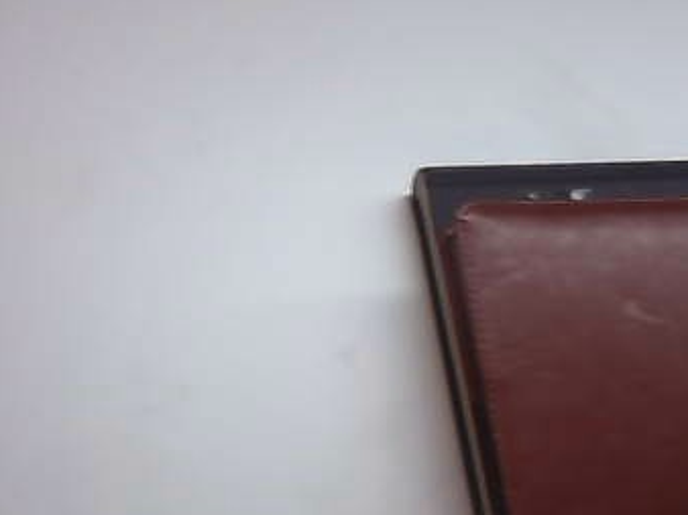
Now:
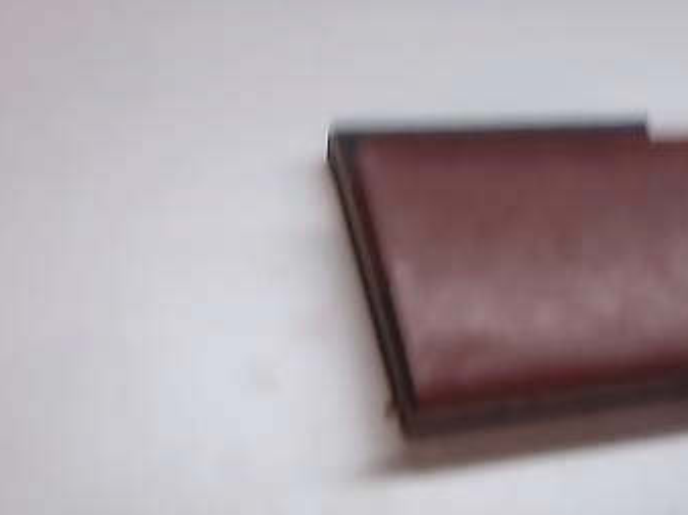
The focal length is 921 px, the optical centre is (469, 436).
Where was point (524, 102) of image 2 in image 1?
[644, 125]
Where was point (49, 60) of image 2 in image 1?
[67, 57]
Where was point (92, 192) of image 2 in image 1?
[120, 246]
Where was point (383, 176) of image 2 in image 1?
[485, 255]
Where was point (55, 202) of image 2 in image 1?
[74, 260]
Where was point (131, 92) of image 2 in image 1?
[170, 105]
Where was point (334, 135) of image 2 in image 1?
[422, 182]
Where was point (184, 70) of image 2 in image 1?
[236, 74]
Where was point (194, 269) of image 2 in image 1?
[243, 353]
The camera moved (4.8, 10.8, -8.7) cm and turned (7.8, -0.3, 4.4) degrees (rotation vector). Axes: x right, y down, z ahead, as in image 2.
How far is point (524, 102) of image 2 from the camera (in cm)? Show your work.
Match in image 1: (644, 125)
Lens distortion: small
Without the rotation = (644, 125) rotated by (-7.8, 0.3, -4.4) degrees = (624, 247)
Shift in y = 247 - 102 = 145 px
Pixels from centre = 247 - 436 = -189 px
Depth = (focal length * move down - pixels from centre * move ahead) / shift = (921 * 10.8 - (-189) * (-8.7)) / 145 = (9946.8 - 1644.3) / 145 = 8302.5 / 145 = 57.3 cm
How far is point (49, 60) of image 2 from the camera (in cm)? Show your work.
Match in image 1: (67, 57)
Lens distortion: small
Without the rotation = (67, 57) rotated by (-7.8, 0.3, -4.4) degrees = (68, 227)
Shift in y = 227 - 60 = 167 px
Pixels from centre = 227 - 436 = -209 px
Depth = (focal length * move down - pixels from centre * move ahead) / shift = (921 * 10.8 - (-209) * (-8.7)) / 167 = (9946.8 - 1818.3) / 167 = 8128.5 / 167 = 48.7 cm
